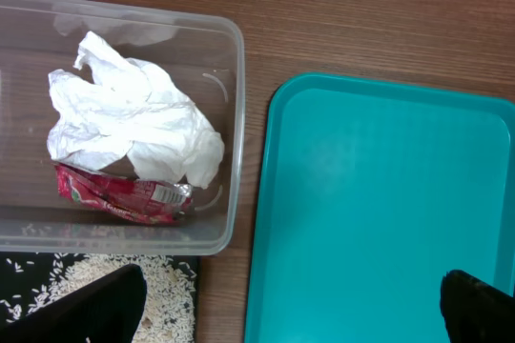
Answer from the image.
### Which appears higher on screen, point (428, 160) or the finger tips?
Point (428, 160).

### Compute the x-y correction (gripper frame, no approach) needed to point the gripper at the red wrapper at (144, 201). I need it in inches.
5.9 in left and 3.5 in down.

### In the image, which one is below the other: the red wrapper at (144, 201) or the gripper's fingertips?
The gripper's fingertips.

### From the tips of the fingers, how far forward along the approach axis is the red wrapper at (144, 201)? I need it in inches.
Approximately 7.6 in.

